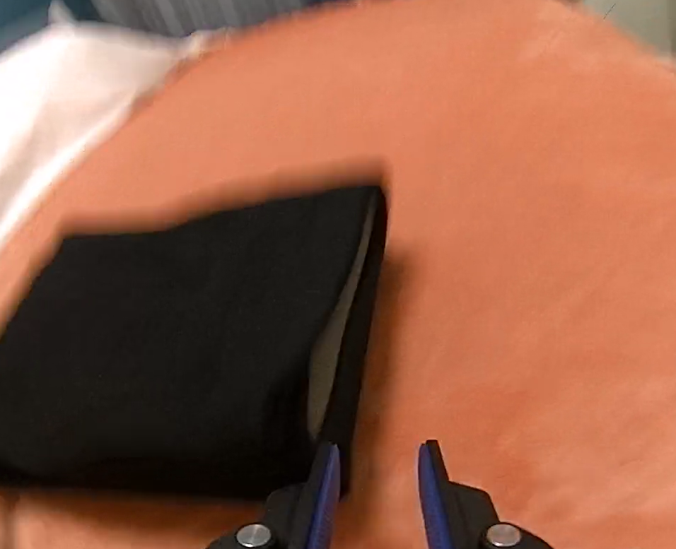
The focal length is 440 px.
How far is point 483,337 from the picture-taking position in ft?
0.645

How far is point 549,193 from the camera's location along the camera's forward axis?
0.862 feet

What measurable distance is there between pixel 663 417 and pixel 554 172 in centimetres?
19.6

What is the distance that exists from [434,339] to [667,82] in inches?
17.75

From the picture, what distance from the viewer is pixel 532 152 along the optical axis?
306 millimetres

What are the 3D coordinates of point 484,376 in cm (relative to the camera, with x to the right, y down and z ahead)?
(6.5, 4.4, 18.1)

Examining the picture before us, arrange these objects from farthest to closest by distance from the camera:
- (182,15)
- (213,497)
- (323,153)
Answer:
(182,15) > (323,153) > (213,497)

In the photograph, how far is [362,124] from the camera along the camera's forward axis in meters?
0.426

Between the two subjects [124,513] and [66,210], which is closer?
[124,513]

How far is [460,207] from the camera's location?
277 millimetres

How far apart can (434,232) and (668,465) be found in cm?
18.8

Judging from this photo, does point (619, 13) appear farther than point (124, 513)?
Yes

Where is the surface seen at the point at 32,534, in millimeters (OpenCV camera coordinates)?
(-193, 146, 180)

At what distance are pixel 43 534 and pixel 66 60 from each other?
1.217m

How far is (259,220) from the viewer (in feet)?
0.766

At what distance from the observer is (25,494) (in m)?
0.204

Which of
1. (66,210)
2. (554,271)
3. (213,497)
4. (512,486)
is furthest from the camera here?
(66,210)

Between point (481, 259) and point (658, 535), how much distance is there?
170mm

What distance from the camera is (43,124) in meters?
0.827

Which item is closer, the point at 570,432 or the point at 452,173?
the point at 570,432

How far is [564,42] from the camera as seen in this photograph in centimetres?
51.5

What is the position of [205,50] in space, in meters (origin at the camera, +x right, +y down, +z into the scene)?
(-0.519, -0.877, 1.468)

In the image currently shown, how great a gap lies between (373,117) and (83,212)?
428 mm
